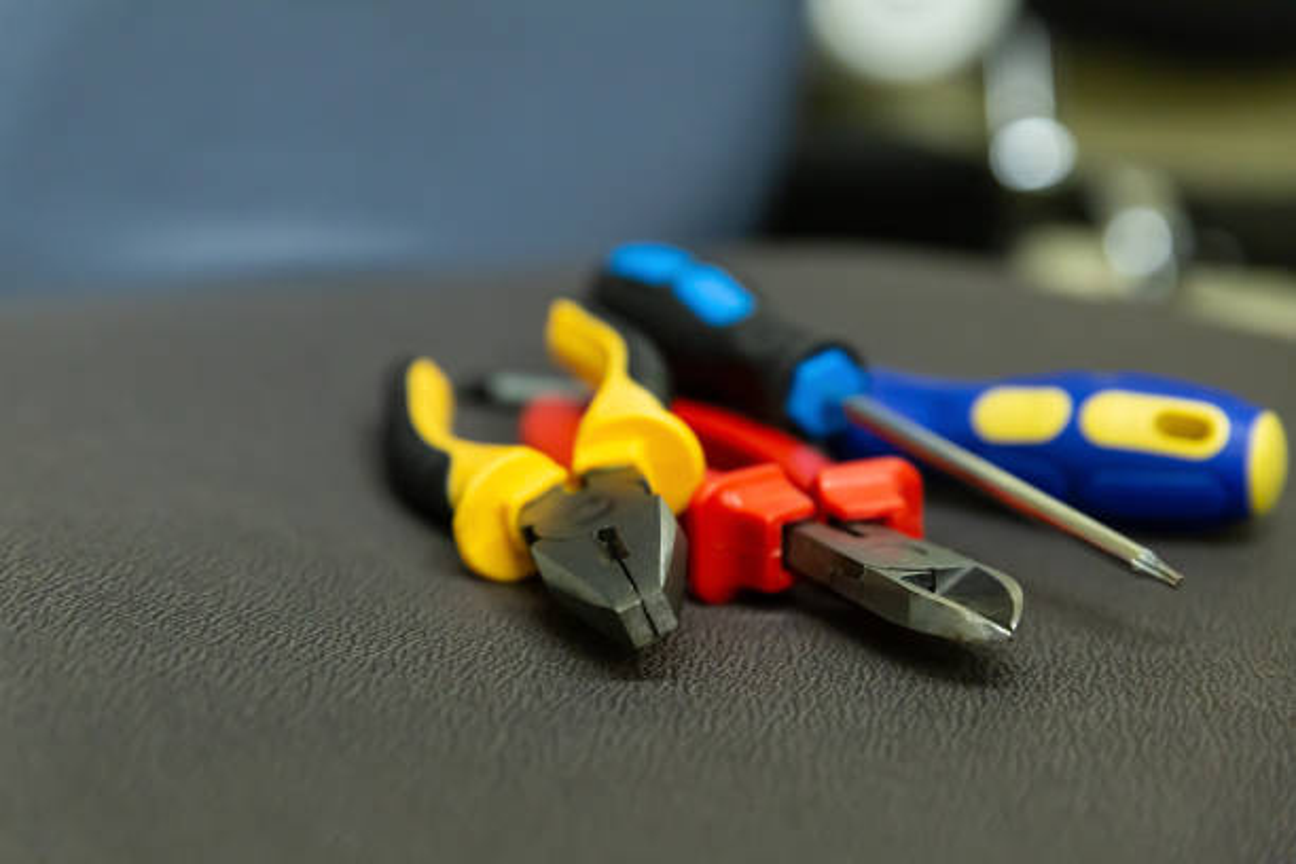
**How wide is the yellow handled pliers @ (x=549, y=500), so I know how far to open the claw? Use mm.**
59 mm

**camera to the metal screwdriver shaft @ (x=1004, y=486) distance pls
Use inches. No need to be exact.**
13 in

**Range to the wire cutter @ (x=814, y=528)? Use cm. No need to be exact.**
32 cm

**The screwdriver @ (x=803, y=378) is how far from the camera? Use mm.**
358 mm

